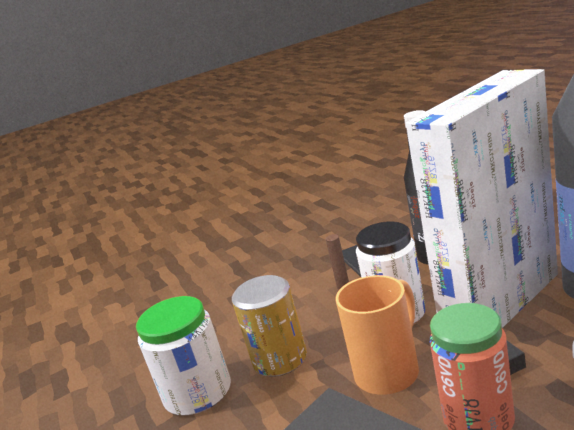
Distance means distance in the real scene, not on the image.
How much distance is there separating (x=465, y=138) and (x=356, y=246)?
413 mm

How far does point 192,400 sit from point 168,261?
0.476 meters

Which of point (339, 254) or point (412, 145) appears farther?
point (339, 254)

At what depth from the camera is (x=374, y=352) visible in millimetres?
660

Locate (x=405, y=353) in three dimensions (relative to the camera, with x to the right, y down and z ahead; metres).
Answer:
(0.133, 0.155, 0.671)

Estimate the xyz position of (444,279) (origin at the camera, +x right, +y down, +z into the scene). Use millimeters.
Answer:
(185, 75, 702)

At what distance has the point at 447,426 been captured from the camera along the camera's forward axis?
0.607m

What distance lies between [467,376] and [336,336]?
0.894ft

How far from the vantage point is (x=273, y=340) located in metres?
0.732

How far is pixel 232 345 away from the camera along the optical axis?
2.768ft

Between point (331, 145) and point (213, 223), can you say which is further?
point (331, 145)

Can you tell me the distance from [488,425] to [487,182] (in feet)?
0.843

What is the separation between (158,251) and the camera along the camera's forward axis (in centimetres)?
121.2

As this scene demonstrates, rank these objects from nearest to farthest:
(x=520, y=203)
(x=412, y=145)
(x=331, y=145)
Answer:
(x=412, y=145)
(x=520, y=203)
(x=331, y=145)

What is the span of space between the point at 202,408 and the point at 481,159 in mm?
436

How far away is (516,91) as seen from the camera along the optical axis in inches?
26.56

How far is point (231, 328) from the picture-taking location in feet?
2.903

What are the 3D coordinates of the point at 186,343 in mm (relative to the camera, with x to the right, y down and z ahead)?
(-115, 148, 688)

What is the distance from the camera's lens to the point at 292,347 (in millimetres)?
746

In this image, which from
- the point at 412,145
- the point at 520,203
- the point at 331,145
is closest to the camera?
the point at 412,145

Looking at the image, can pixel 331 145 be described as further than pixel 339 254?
Yes

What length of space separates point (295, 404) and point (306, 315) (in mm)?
184

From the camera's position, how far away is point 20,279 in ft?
4.084
